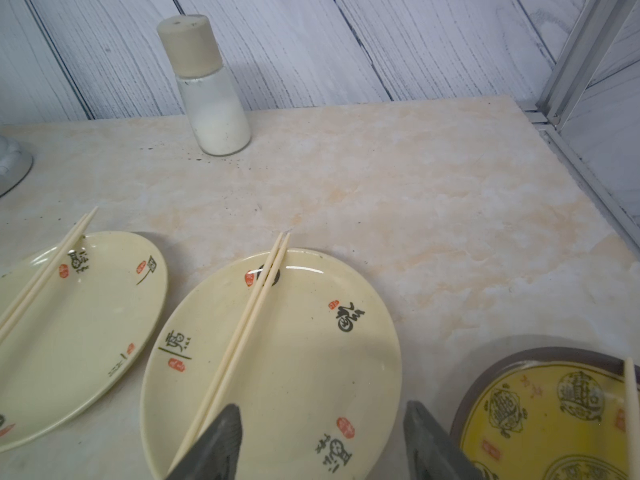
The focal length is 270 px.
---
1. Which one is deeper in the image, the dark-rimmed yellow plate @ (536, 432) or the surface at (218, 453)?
the dark-rimmed yellow plate @ (536, 432)
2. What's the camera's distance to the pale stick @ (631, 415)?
0.121 m
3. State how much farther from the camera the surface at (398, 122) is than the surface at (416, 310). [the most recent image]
0.156 m
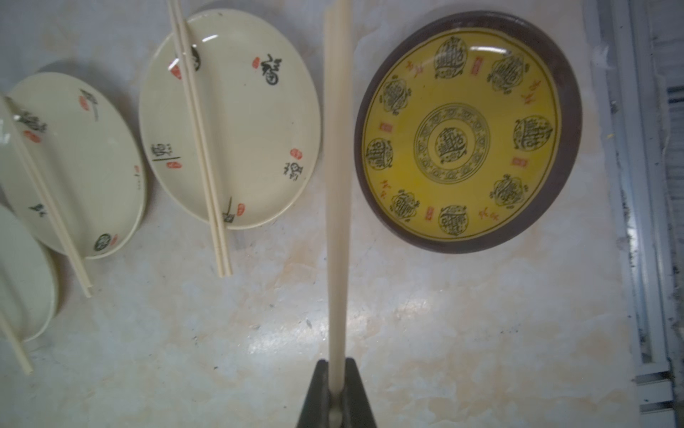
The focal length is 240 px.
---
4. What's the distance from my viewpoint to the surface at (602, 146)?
0.171 m
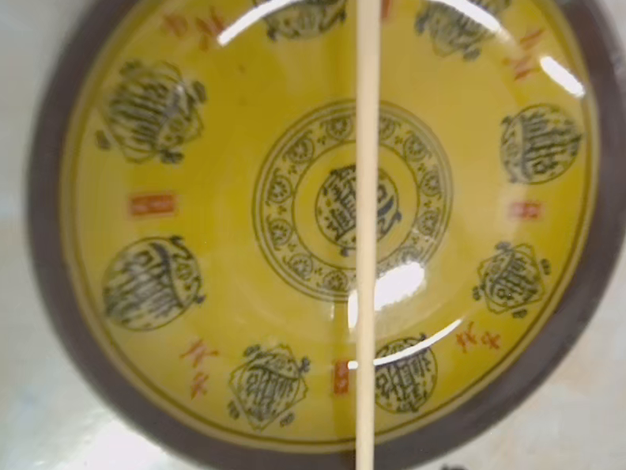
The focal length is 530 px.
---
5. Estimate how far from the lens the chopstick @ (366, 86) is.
0.127 m
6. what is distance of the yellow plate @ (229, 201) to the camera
0.139 m
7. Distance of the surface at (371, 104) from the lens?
0.128 m
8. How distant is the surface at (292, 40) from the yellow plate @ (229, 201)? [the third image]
0.040 m
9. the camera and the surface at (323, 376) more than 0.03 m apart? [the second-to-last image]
yep
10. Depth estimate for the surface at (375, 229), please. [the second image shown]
0.204 m
